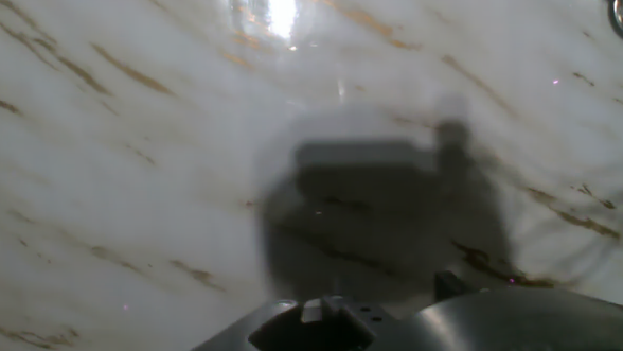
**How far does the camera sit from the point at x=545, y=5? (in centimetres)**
40.0 centimetres

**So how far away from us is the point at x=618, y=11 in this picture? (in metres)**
0.403 metres

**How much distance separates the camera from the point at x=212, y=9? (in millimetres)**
387 millimetres

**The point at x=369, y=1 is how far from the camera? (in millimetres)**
393 millimetres

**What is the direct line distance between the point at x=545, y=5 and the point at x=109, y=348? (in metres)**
0.491 metres

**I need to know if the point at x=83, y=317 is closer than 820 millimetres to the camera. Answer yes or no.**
yes

